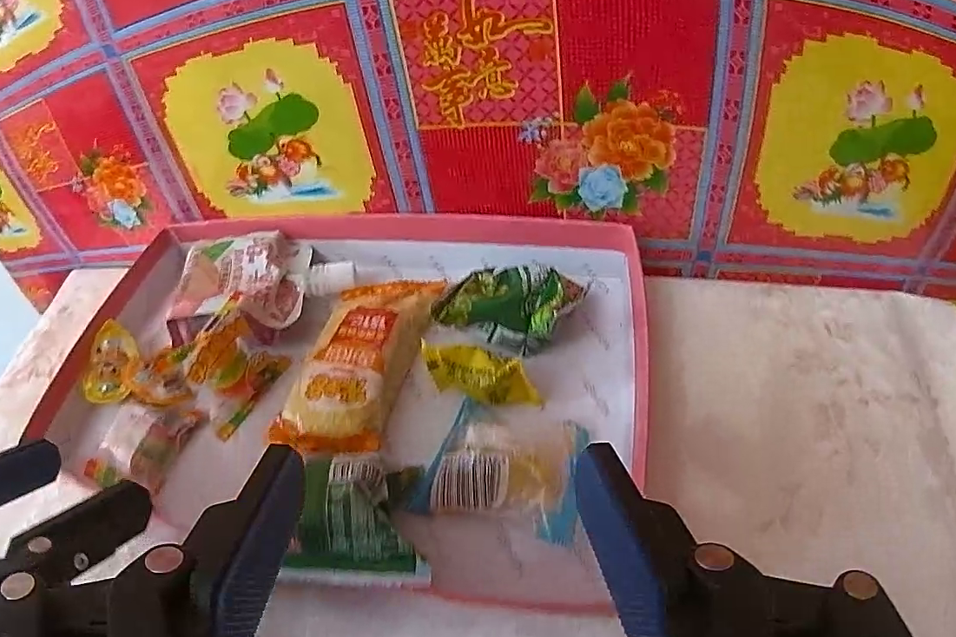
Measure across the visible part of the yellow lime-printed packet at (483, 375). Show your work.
Physical size: about 4.7 cm
Edge pixels: (423, 357), (537, 392)
Size in pixels = sqrt((537 - 423)^2 + (392 - 357)^2) = 119 px
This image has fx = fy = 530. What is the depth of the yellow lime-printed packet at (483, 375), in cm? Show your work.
Depth = focal length * physical size / size in pixels = 530 * 4.7 / 119 = 20.9 cm
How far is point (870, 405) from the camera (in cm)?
17.7
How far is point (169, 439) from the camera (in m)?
0.215
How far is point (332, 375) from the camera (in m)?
0.212
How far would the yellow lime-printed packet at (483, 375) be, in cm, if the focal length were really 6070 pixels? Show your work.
Depth = focal length * physical size / size in pixels = 6070 * 4.7 / 119 = 239.7 cm
